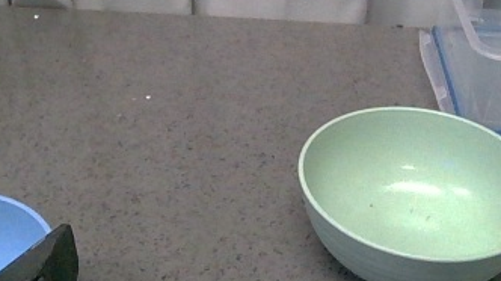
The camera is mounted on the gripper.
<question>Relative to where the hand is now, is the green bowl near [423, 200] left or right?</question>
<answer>right</answer>
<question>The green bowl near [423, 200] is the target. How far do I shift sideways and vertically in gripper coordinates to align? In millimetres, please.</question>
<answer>right 96mm, down 179mm</answer>
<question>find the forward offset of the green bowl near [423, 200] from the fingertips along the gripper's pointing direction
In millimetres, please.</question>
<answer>around 232mm</answer>
